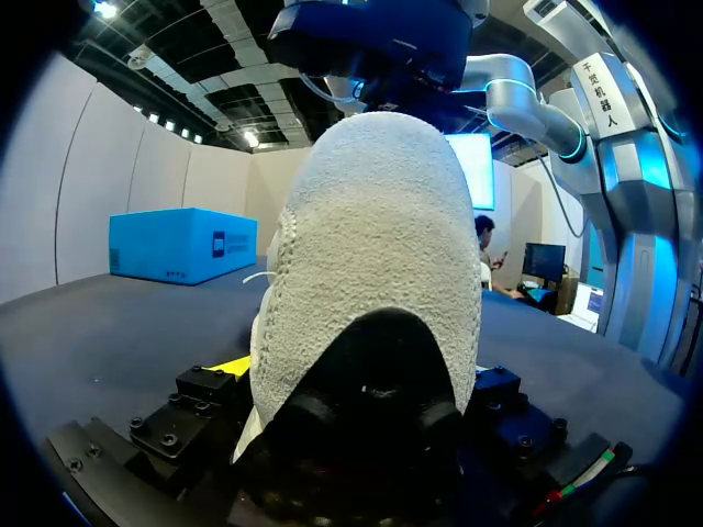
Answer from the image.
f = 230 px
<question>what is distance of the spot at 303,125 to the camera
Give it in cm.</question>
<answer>~425.7 cm.</answer>
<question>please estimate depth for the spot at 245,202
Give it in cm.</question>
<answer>~254.2 cm.</answer>
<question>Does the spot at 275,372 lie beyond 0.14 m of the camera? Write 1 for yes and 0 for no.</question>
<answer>0</answer>
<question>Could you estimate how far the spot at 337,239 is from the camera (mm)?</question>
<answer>~60 mm.</answer>
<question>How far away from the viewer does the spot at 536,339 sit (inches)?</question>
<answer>~7.9 in.</answer>
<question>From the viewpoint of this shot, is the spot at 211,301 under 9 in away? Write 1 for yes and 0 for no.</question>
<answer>0</answer>
